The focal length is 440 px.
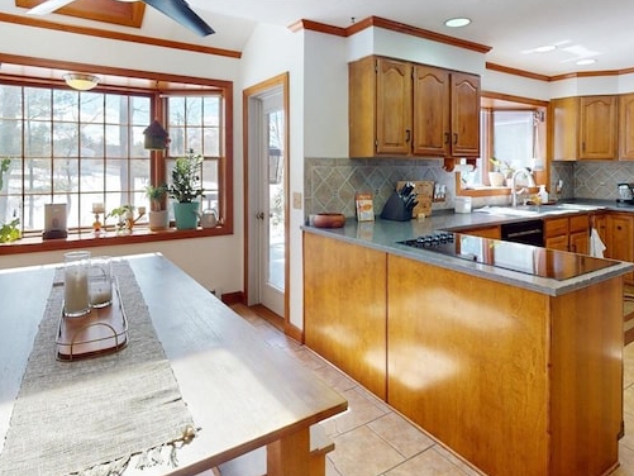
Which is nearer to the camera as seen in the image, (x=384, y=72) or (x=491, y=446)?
(x=491, y=446)

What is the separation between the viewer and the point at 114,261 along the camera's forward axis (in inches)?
95.8

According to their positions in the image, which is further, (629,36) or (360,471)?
(629,36)

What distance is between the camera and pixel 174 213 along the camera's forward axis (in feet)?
13.7

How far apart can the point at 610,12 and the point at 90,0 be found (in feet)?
12.7

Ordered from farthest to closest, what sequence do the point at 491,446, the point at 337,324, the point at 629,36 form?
the point at 629,36
the point at 337,324
the point at 491,446

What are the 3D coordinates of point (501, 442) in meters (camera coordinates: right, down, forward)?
(0.78, 0.87, 1.92)

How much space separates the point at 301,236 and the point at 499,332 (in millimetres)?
1798

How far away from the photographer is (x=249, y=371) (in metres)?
1.16

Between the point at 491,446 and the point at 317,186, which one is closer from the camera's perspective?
the point at 491,446

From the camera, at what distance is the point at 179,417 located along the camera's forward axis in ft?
3.05

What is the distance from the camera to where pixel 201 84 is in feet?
13.2

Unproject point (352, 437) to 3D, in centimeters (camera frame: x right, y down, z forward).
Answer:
(18, 103, 229)

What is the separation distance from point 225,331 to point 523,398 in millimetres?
1236

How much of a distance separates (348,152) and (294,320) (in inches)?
56.1

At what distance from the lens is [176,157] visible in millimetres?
4212

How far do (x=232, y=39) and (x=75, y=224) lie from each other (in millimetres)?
2211

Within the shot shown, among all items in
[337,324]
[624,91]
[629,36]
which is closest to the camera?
[337,324]

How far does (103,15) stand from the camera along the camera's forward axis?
11.4 feet

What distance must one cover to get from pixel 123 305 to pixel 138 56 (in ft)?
9.35

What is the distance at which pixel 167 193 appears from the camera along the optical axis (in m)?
4.16

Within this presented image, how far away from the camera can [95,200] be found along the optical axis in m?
3.96

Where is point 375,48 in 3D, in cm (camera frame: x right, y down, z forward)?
(42, -137, 321)
